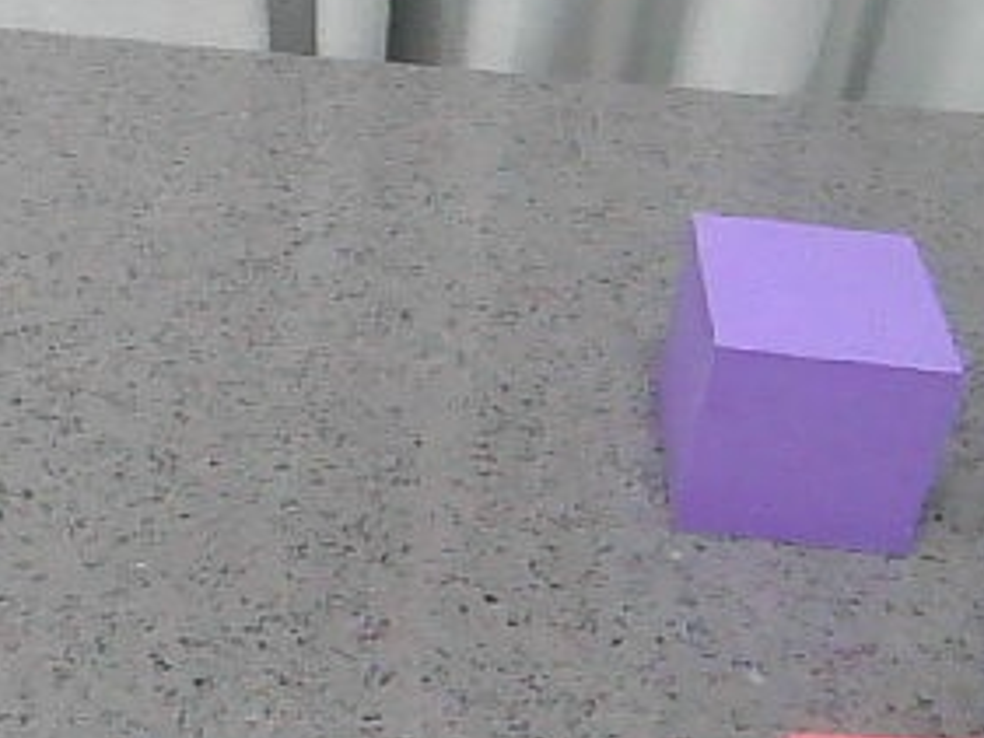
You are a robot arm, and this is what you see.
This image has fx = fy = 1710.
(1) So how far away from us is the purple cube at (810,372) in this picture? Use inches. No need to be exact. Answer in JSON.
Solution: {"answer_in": 16}
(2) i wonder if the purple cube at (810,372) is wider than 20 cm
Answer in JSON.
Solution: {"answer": false}
